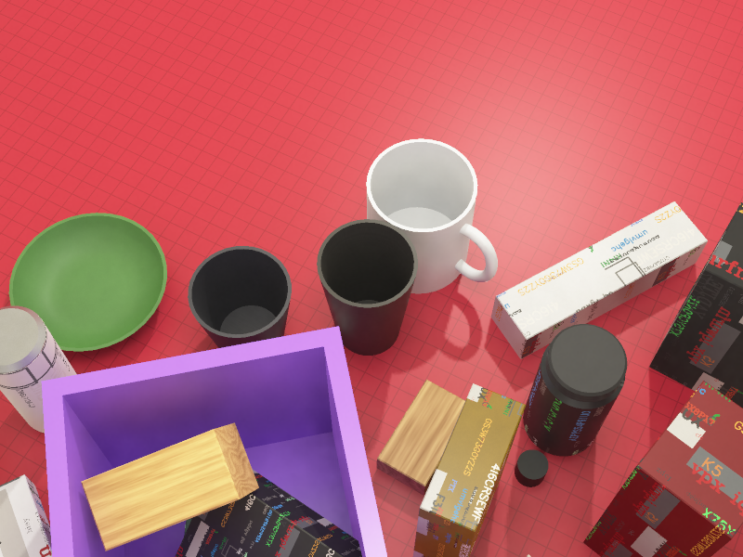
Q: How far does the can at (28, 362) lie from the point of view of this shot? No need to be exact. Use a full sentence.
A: Looking through the camera, the can at (28, 362) is about 74cm away.
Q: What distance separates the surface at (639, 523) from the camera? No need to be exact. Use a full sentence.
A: The surface at (639, 523) sits 71cm from the camera.
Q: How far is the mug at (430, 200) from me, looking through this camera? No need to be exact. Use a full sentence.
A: Measured from the camera, the mug at (430, 200) is 94cm away.
